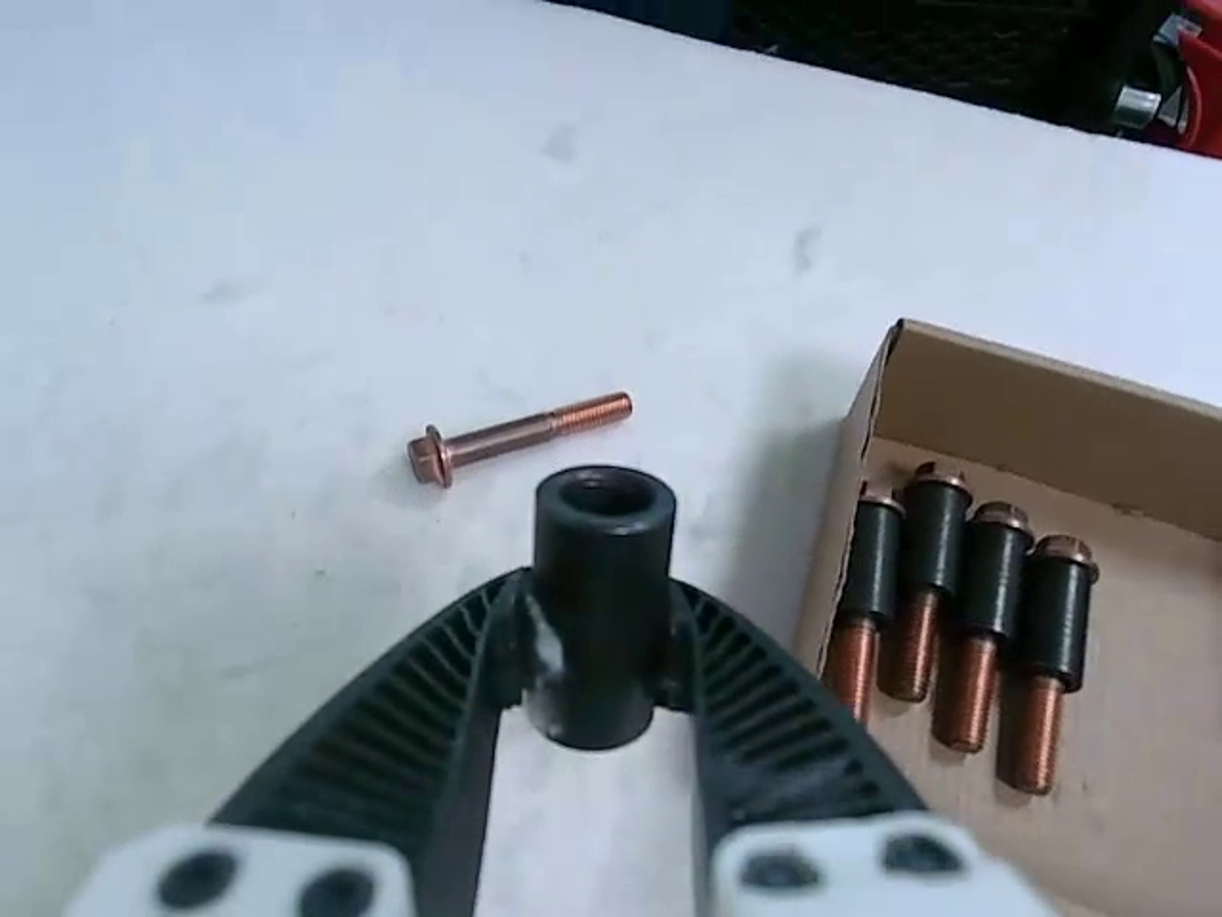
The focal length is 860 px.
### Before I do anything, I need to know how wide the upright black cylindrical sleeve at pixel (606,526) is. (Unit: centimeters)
Around 2.0 cm across.

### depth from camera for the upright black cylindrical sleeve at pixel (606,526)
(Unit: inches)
It's about 4.5 in away.

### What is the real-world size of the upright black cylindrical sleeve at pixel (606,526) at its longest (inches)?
Roughly 1.7 in.

